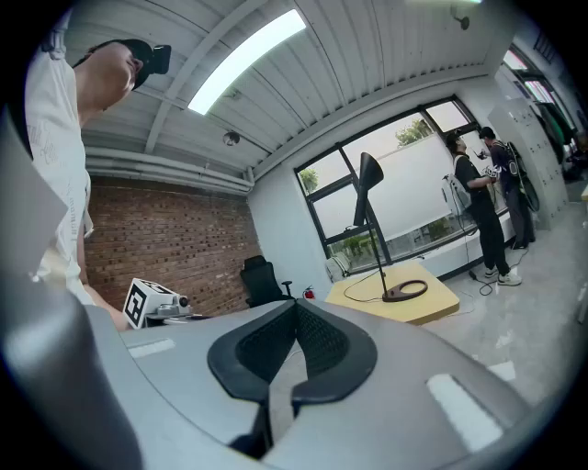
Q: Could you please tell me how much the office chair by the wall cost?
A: I'm sorry, but the chair's price can't be told from this photo.
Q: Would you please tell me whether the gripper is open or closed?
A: It's partly open.
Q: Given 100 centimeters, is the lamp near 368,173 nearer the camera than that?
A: Yes.
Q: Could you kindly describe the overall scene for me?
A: This is a wide-angle view of an indoor room with a brick wall, large windows and a bright ceiling light, seen past a gripper in the foreground. A black desk lamp stands on a light yellow table, with a black office chair nearby. One person is close by on the left, and two others stand on the right.
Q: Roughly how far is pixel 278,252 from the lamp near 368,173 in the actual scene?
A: About 218 centimeters.
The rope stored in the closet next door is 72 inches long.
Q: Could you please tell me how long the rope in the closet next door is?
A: 72 inches.
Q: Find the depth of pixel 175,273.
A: About 131 centimeters.
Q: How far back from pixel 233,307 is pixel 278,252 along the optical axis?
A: About 73 centimeters.
